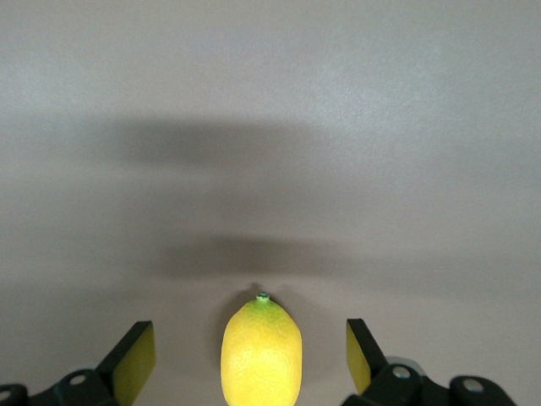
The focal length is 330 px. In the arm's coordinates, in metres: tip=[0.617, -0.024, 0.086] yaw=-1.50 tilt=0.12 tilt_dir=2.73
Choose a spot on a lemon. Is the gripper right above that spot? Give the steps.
Lemon: pixel (262, 346)
Spot straight below the gripper: (263, 254)
Gap right in the picture ≈ 0.002 m
Gap up in the picture ≈ -0.046 m
Picture right, in the arm's axes = (cos(yaw), sin(yaw)) = (cos(-1.50), sin(-1.50)) = (0.071, -0.997)
Picture up, in the arm's axes = (-sin(yaw), cos(yaw)) = (0.997, 0.071)
Move = gap right × picture right + gap up × picture up = 0.002 × (0.071, -0.997) + (-0.046) × (0.997, 0.071) = (-0.046, -0.005) m
Target = tip + move = (0.617, -0.024) + (-0.046, -0.005) = (0.571, -0.029) m
Length of the move = √((-0.046)² + (-0.005)²) = 0.046 m
Lined up (within 0.02 m)? 0.046 ≥ 0.02, so no
